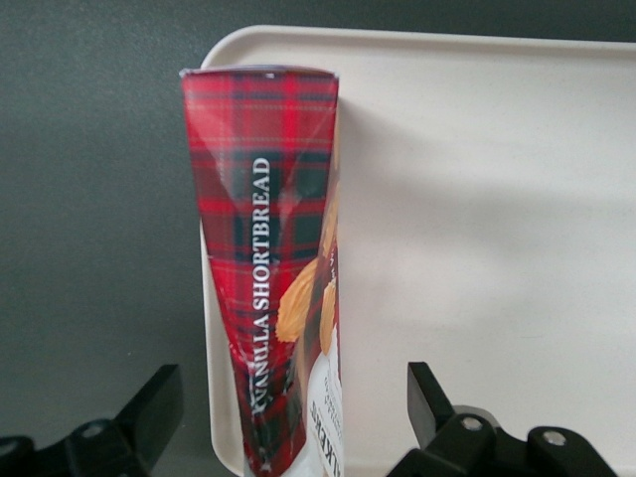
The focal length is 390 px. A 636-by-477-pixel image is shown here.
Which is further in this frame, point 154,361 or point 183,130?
point 154,361

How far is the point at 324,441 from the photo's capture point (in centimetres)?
14.3

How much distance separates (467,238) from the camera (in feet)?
0.708

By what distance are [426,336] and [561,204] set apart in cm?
10.6

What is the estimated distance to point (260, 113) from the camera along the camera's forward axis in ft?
0.287

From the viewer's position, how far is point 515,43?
0.611 ft

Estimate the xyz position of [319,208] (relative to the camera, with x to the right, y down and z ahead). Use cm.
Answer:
(0.0, -0.9, 9.8)

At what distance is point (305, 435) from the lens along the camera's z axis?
12.4cm

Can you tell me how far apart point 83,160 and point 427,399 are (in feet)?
0.663

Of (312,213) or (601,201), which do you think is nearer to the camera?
(312,213)

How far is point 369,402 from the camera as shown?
0.244 meters

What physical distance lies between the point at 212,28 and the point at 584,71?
0.612ft

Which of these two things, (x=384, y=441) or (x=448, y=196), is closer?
(x=448, y=196)

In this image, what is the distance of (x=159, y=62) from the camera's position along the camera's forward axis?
0.190 metres

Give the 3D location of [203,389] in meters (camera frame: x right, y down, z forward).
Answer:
(-0.075, 0.092, 0.243)

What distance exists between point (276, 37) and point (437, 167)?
104 millimetres

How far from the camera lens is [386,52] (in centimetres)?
18.9
